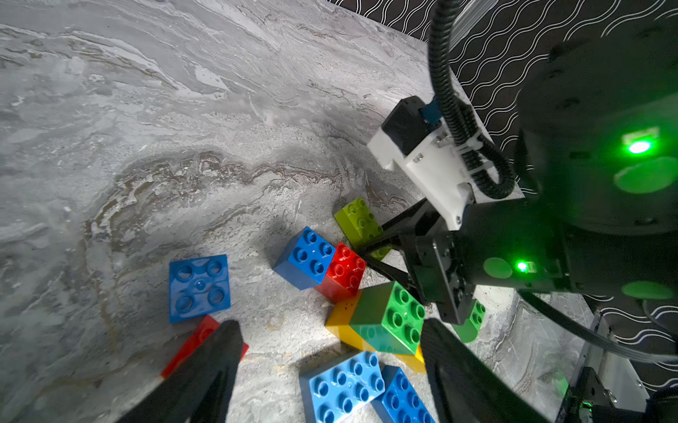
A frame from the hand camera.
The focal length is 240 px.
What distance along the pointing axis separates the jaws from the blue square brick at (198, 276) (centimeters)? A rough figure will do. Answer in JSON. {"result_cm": 5}
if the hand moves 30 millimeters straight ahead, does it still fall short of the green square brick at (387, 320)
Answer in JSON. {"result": true}
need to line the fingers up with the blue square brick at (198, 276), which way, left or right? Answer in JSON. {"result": "left"}
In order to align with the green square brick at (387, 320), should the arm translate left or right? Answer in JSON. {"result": "right"}
